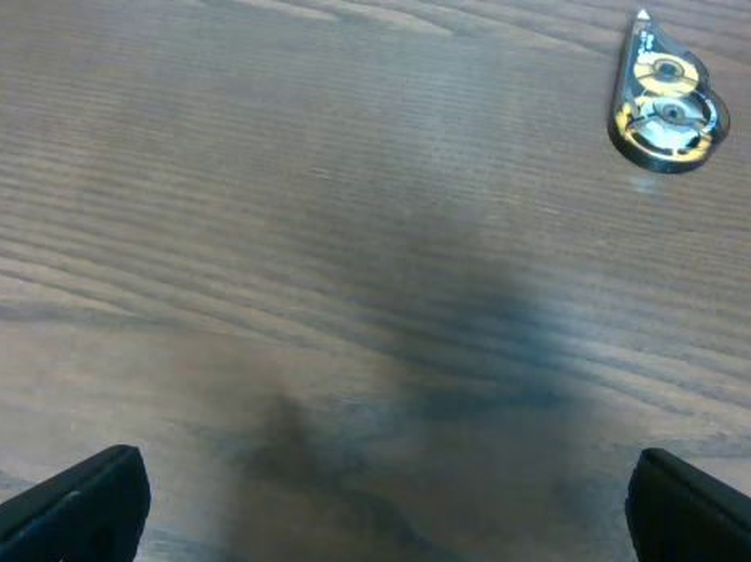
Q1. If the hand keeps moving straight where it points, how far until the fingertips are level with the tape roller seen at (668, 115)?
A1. I'd say 16.5 centimetres.

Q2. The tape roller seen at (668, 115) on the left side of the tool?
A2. No

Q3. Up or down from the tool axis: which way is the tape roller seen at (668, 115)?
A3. It's up.

